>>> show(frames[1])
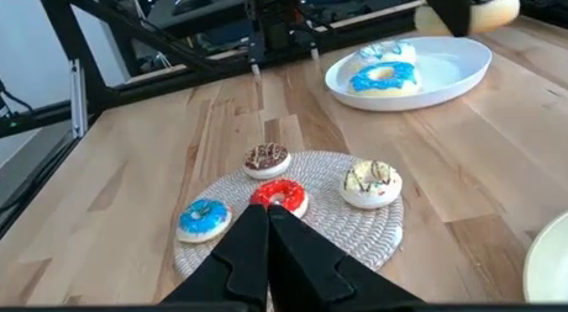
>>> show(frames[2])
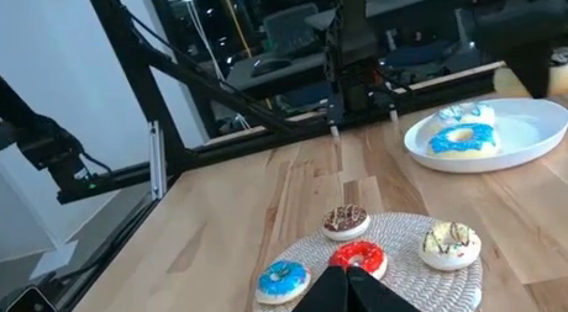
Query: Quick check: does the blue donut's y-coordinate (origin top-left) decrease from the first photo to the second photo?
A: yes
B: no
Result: B: no
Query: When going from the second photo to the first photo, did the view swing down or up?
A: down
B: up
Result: A: down
